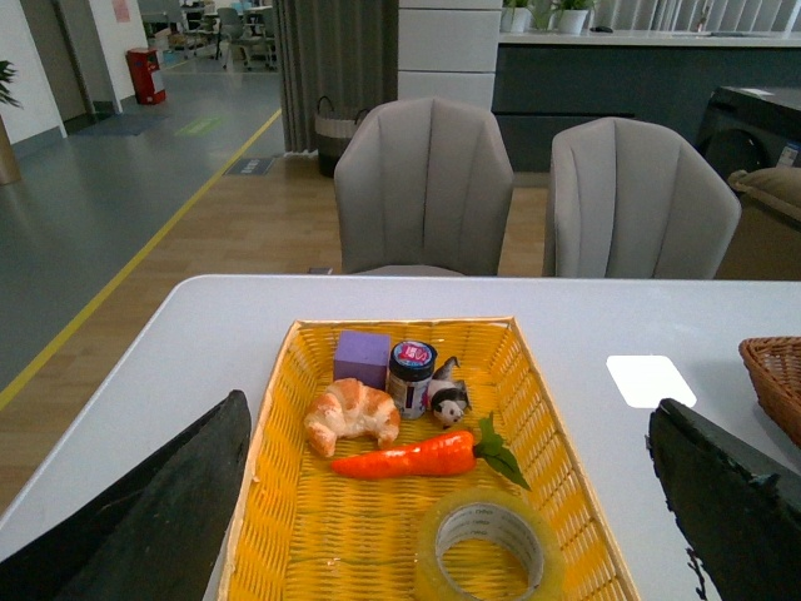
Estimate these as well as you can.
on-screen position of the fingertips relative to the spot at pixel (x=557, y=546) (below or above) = Above.
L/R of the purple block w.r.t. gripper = Left.
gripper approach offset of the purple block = 36.8 centimetres.
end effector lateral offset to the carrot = Right: 3.8 centimetres.
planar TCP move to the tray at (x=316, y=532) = Left: 8.0 centimetres and down: 31.0 centimetres.
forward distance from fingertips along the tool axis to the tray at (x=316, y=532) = 19.4 centimetres.
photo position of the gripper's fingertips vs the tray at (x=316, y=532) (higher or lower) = Higher.
